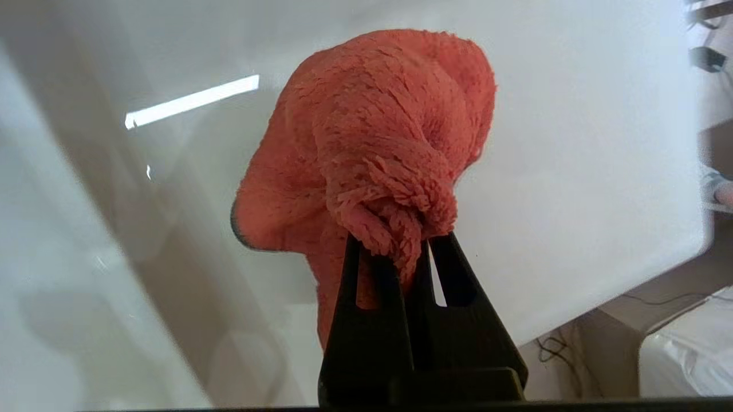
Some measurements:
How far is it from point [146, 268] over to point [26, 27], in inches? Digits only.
4.3
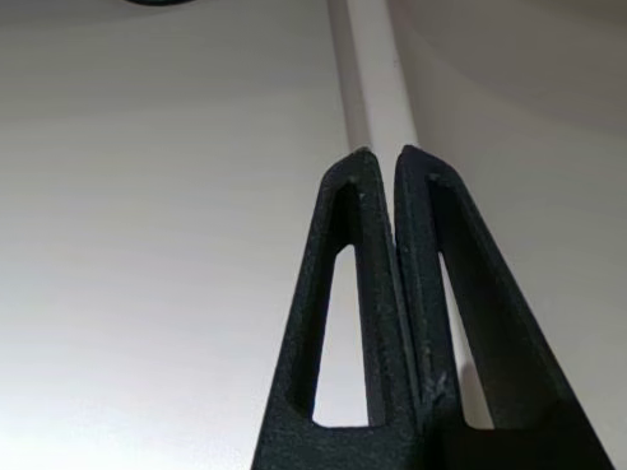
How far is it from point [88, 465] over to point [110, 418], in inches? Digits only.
0.7
